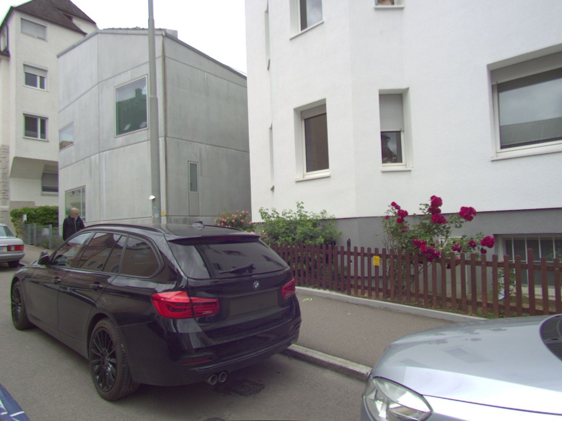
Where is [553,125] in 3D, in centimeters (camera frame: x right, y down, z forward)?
(460, -140, 612)

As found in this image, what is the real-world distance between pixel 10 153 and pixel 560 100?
89.0 feet

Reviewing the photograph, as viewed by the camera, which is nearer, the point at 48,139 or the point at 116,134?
the point at 116,134

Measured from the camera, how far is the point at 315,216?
7379 mm

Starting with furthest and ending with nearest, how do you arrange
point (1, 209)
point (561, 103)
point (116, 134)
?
point (1, 209)
point (116, 134)
point (561, 103)

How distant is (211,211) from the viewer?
1436cm

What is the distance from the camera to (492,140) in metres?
6.01

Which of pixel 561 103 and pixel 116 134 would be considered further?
pixel 116 134

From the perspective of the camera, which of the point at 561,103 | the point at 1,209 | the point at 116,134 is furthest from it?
the point at 1,209

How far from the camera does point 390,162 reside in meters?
7.16

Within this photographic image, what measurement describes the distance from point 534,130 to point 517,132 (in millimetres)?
244

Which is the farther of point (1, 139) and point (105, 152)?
point (1, 139)

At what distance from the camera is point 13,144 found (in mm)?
21267

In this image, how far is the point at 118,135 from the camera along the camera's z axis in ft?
47.0

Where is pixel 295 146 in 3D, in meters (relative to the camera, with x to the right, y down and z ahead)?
(0.31, -1.39, 7.79)

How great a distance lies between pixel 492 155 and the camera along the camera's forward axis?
6.02 m

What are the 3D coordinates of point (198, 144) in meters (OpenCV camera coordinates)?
(-3.35, -2.61, 14.07)

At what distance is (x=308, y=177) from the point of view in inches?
310

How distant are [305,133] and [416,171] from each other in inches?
100

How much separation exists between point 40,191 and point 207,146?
15.9 meters

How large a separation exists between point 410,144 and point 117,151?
1186 centimetres

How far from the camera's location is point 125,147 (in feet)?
46.0

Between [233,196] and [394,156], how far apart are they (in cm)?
919
